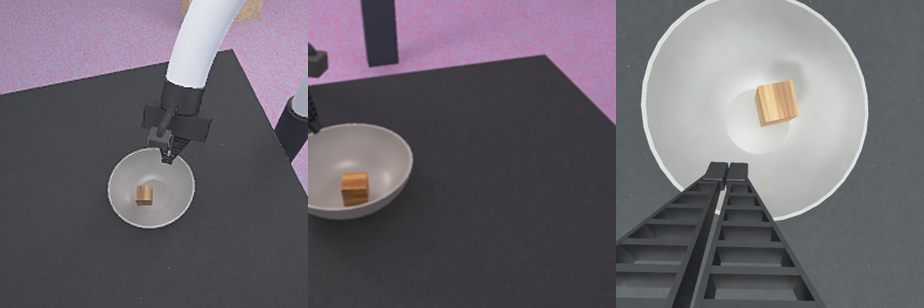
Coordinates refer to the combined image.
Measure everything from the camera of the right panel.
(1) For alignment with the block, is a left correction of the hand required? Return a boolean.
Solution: False
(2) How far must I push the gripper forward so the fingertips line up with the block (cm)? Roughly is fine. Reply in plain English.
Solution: Counting only the direction the gripper points, the block is ahead of the jaw tips by 7 cm.
